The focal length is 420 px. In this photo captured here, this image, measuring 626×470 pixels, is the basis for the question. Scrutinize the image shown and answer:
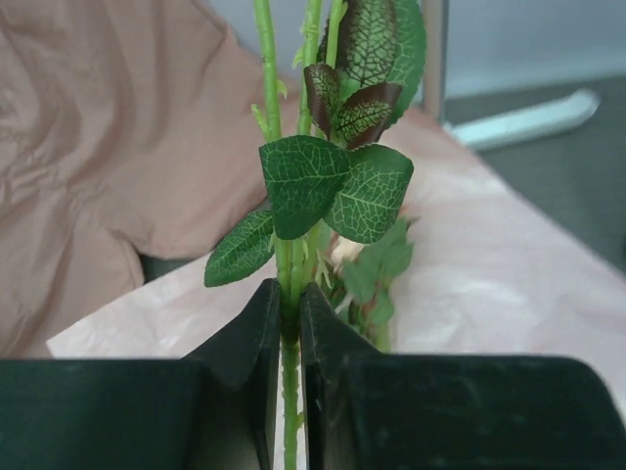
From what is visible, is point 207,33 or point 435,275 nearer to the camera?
point 435,275

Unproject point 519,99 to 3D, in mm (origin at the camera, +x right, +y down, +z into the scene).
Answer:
(270, -177, 562)

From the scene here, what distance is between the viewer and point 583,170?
1.612 feet

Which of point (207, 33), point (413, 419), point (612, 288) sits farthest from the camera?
point (207, 33)

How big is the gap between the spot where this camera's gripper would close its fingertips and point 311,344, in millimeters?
61

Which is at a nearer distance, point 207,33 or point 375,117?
point 375,117

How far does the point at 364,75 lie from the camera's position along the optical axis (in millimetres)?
123

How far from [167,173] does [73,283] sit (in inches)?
7.03

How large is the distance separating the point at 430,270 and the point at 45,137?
43.6 cm

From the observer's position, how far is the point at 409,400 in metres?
0.032

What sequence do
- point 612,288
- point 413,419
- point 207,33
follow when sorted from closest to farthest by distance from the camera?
1. point 413,419
2. point 612,288
3. point 207,33

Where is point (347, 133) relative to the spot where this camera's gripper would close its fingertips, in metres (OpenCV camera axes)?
(0.019, -0.049, -0.025)

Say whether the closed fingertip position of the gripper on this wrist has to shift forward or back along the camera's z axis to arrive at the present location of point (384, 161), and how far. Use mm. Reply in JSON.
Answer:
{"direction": "back", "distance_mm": 26}

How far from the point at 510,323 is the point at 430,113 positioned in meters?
0.236

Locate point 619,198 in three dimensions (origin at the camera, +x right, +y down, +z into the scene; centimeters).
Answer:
(33.2, -4.0, 46.6)

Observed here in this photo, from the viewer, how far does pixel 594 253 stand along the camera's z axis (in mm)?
443

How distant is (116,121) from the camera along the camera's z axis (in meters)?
0.490

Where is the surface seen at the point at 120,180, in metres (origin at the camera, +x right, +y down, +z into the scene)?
(-0.240, -0.068, 0.519)

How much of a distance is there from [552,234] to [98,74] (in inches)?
20.39

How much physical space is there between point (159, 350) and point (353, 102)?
1.392ft

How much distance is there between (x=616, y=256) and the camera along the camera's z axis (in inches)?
17.19

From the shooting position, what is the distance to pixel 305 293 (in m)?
0.127

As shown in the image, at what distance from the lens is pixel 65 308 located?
49.2 centimetres

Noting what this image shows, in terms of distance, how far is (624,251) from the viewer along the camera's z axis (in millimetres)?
437

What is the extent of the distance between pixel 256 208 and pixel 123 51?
0.239 meters

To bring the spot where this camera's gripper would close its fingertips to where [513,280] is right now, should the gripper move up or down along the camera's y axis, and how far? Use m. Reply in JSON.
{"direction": "down", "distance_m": 0.027}

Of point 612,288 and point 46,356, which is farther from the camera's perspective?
point 46,356
